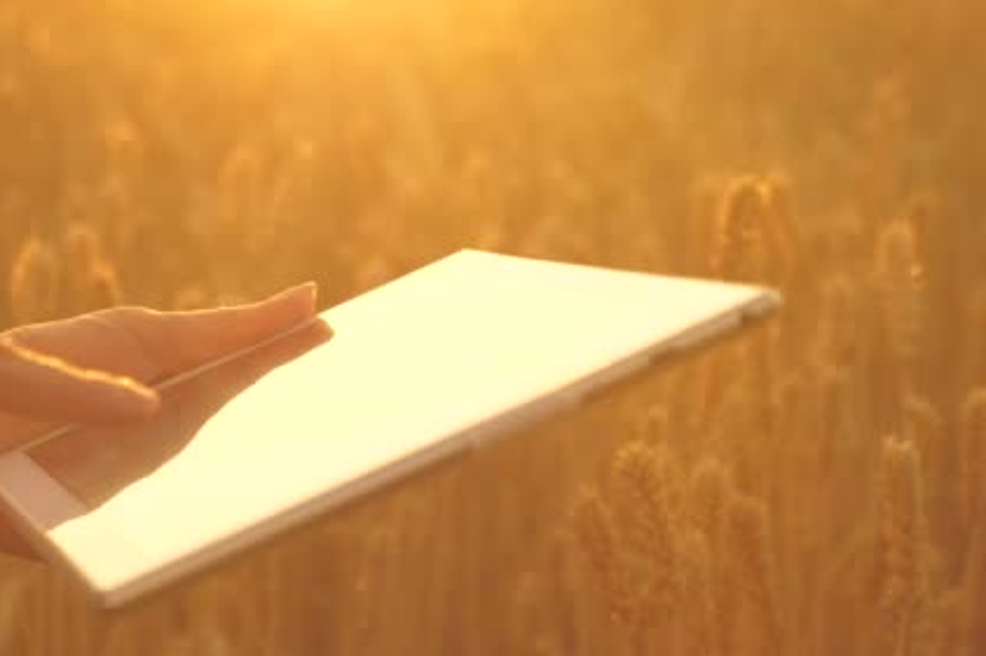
<question>depth check: the tablet vs the surface at x=708, y=584, which is farther
Answer in a sentence.</question>
<answer>Comparing how far the tablet and the surface at x=708, y=584 are from the camera, the farther is the surface at x=708, y=584.</answer>
<question>Tell me if the surface at x=631, y=596 is nearer to the camera than 200cm. Reply YES or NO.</question>
<answer>YES</answer>
<question>Using depth, how far is the tablet at x=345, y=413 from the surface at x=640, y=593? In centimetres, please. A rough figure will do. Answer in a sentence.</question>
<answer>Going straight from the tablet at x=345, y=413 to the surface at x=640, y=593 covers 25cm.</answer>
<question>What's the camera's distance to the surface at x=902, y=607? In centimetres, please. A rough figure will do. Answer in a sentence.</question>
<answer>From where the picture was taken, the surface at x=902, y=607 is about 100cm away.</answer>
<question>What distance separates the surface at x=708, y=584 from the surface at x=631, y=596? In centimetres, please. A rough figure will do. Answer in a sentence.</question>
<answer>The estimated distance from the surface at x=631, y=596 to the surface at x=708, y=584 is 4cm.</answer>
<question>Need depth of the surface at x=640, y=593 from the camera. In centimetres, please. A rough figure will do. Answer in a sentence.</question>
<answer>The scene depth at the surface at x=640, y=593 is 98cm.</answer>
